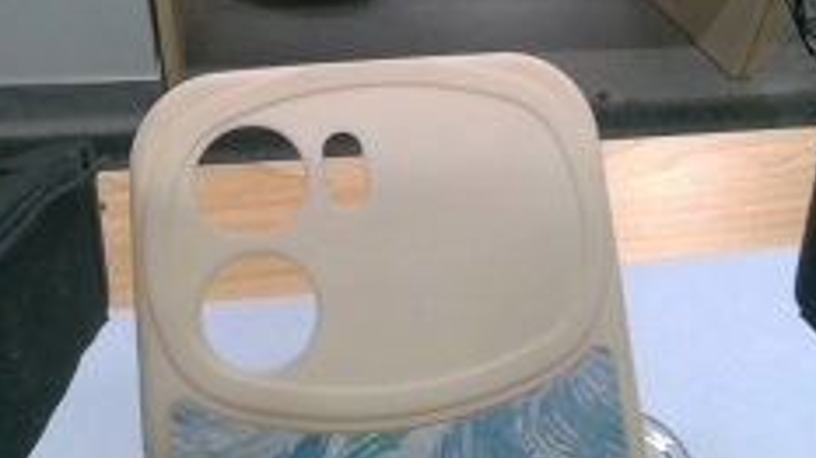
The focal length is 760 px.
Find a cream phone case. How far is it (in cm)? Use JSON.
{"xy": [443, 431], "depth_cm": 12.2}
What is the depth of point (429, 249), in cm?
12.8
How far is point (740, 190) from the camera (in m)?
0.339
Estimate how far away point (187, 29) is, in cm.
168.9
